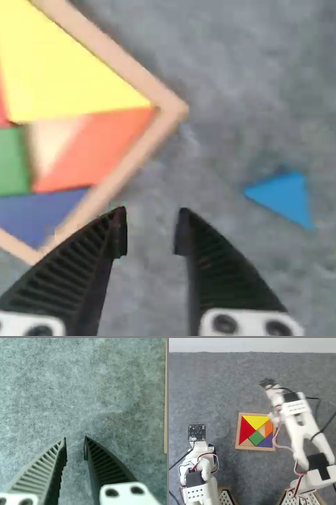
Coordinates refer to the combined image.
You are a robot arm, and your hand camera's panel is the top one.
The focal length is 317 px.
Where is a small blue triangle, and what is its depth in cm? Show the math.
Location: (281, 196)
Edge pixels: (277, 212), (298, 172)
Span in pixels = sqrt((298 - 277)^2 + (212 - 172)^2) = 45 px
Actual span: about 2.4 cm
Depth = focal length * actual span / span in pixels = 317 * 2.4 / 45 = 16.9 cm
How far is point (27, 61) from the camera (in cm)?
14.6
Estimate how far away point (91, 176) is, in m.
0.171
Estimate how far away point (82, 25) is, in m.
0.142
